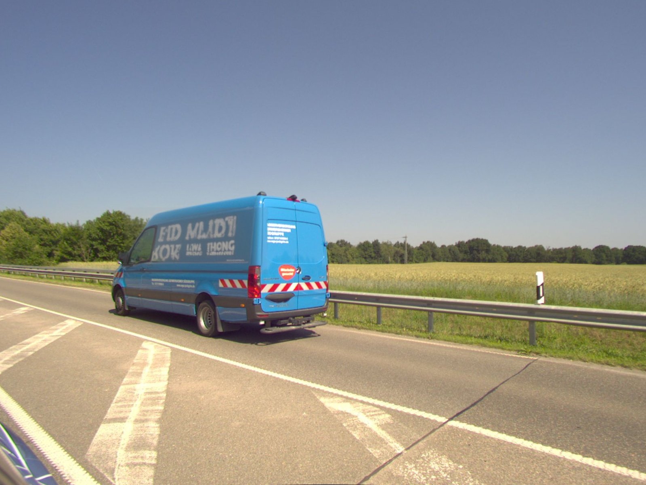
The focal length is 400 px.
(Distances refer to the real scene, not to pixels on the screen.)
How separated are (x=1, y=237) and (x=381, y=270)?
6840 centimetres

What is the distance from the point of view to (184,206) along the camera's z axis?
8.51m

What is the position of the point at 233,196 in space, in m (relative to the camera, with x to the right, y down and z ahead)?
(-1.61, -0.81, 7.31)

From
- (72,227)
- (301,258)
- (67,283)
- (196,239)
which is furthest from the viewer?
(72,227)

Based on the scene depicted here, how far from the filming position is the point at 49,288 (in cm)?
900

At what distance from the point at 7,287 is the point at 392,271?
8.30 m

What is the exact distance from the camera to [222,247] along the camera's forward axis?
24.0ft

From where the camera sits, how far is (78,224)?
68358mm

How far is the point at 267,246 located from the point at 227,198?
5.15 ft

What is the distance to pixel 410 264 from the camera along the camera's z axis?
1736cm

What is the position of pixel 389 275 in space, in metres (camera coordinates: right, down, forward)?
(1.50, 0.71, 9.04)

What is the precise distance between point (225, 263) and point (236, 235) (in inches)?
32.2

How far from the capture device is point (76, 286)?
9827 millimetres

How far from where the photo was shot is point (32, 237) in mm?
59809

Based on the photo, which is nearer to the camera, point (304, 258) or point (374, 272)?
point (304, 258)

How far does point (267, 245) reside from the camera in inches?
256

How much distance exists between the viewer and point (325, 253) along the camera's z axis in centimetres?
695

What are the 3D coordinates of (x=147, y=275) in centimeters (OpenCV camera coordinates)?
(-413, 75, 953)

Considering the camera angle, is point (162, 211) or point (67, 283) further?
point (67, 283)

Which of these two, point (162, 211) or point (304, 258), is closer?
point (304, 258)

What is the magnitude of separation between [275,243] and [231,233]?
1.15 meters

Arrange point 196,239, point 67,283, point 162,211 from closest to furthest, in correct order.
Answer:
1. point 196,239
2. point 162,211
3. point 67,283

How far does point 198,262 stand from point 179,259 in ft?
2.10
